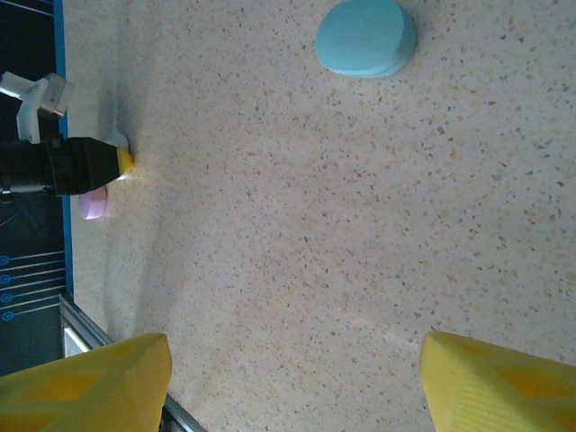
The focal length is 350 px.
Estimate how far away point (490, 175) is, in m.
0.188
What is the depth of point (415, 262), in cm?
22.0
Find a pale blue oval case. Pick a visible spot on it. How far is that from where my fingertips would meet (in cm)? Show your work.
Where the fingertips would meet: at (294, 350), depth: about 9.3 cm
Pale blue oval case: at (366, 38), depth: about 19.9 cm
Forward = object depth - fingertip depth = 19.9 - 9.3 = 10.6 cm
Right of the fingertips: about 4.3 cm
Down from the fingertips: about -13.8 cm
Straight-line distance = sqrt(forward^2 + right^2 + down^2) = sqrt(10.6^2 + 4.3^2 + (-13.8)^2) = 17.9 cm
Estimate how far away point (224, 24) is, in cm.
31.2
